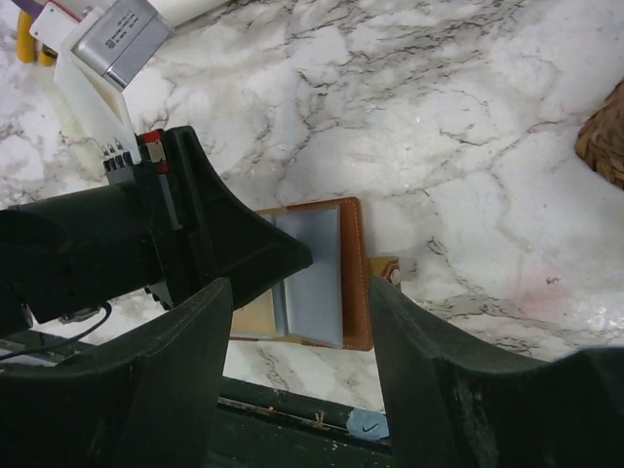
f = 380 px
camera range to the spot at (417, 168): 0.250m
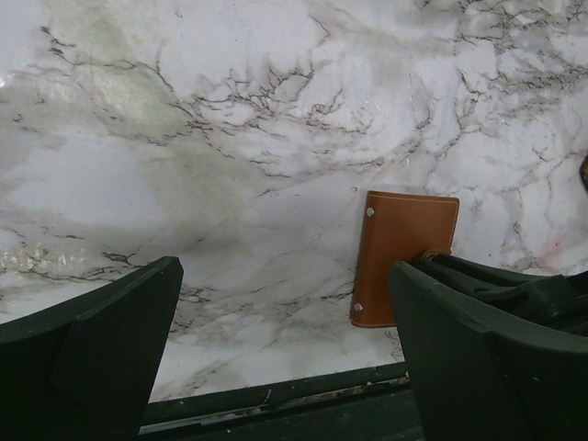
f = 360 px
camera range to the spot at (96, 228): 0.205m
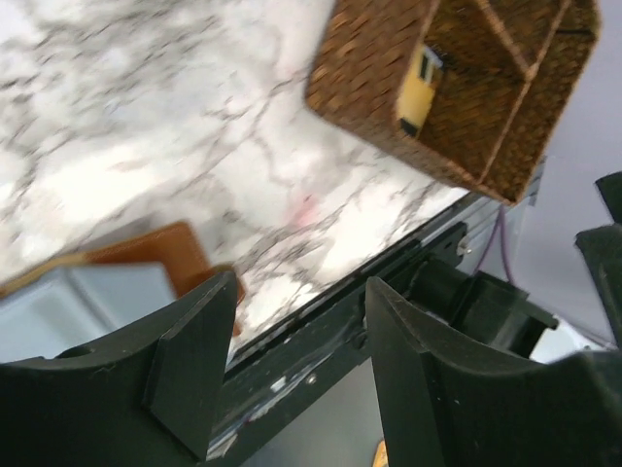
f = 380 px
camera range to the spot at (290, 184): 0.293m
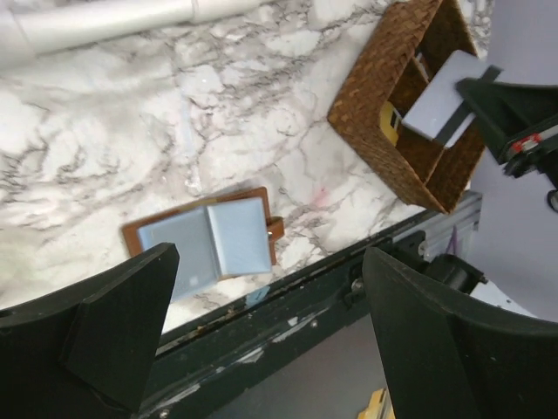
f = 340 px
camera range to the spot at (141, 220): 0.336m
